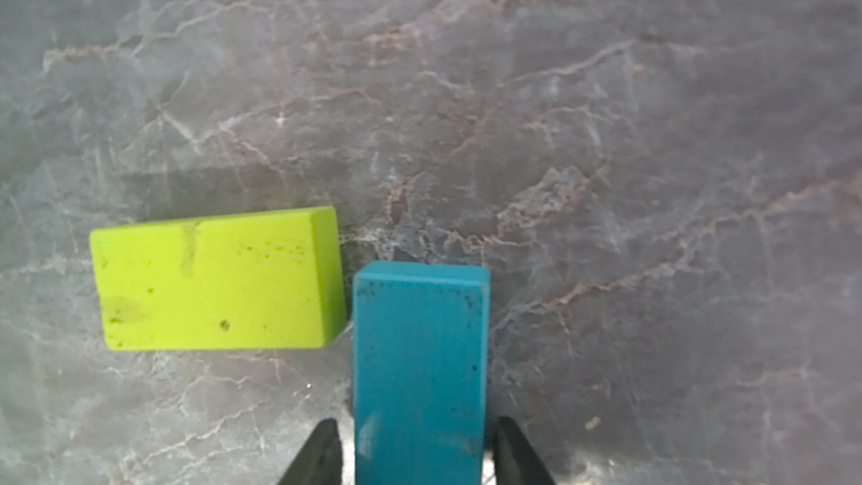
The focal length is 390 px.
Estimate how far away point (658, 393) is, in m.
0.091
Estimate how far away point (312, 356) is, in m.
0.106
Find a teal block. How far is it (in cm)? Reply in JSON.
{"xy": [419, 373], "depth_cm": 8.3}
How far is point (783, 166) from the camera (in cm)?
8.2
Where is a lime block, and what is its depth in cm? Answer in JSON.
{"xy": [218, 281], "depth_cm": 9.2}
